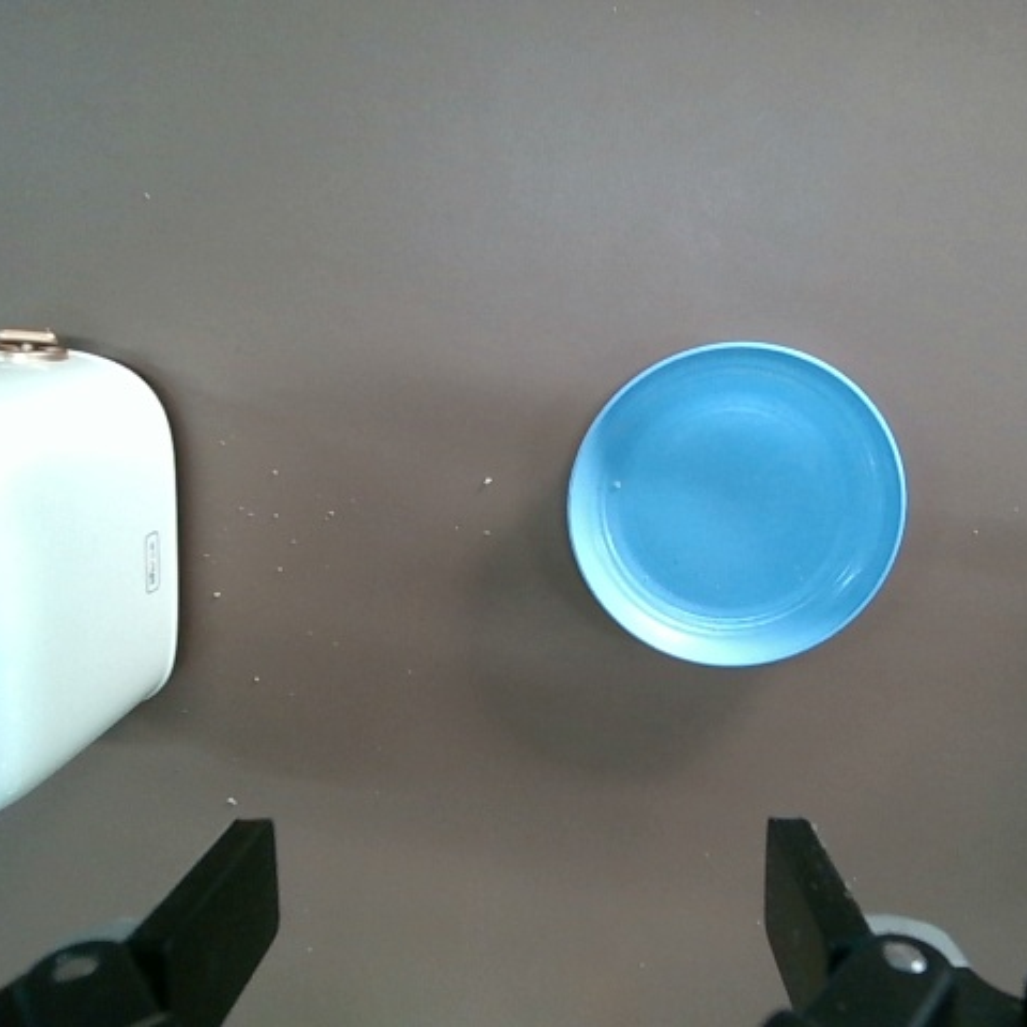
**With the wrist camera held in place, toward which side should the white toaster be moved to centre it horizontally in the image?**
right

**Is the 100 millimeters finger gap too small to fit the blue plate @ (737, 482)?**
Yes

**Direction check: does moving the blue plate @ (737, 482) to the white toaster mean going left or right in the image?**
left

